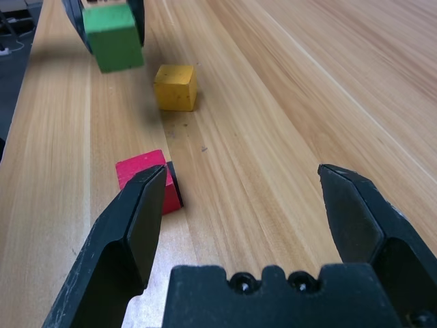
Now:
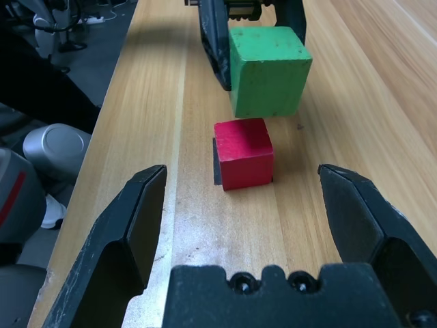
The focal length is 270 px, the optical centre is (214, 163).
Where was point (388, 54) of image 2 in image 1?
[274, 70]
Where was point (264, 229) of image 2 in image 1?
[179, 254]
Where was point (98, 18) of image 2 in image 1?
[2, 49]
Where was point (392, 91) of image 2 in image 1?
[280, 104]
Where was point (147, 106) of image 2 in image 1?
[53, 151]
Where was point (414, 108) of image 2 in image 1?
[298, 117]
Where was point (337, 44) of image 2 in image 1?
[232, 65]
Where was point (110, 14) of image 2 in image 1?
[16, 45]
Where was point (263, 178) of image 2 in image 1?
[172, 205]
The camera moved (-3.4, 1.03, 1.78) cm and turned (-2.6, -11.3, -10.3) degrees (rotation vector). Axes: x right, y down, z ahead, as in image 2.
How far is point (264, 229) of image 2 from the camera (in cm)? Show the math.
Same point in image 1: (179, 254)
Lens distortion: small
With the camera's turn undone = (179, 254) rotated by (2.6, 11.3, 10.3) degrees = (218, 237)
Shift in x = 218 − 264 = -46 px
Pixels from centre = 218 − 214 = 4 px
Depth = (focal length × move right − pixels from centre × move ahead) / shift = (270 × (-3.4) − 4 × 1.78) / (-46) = (-918 − 7.12) / (-46) = -925.12 / (-46) = 20.1 cm
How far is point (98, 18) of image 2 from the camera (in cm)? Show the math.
Same point in image 1: (2, 49)
Lens distortion: small
With the camera's turn undone = (2, 49) rotated by (2.6, 11.3, 10.3) degrees = (95, 20)
Shift in x = 95 − 98 = -3 px, too small to triangulate
Depth by eye ≈ 205.3 cm
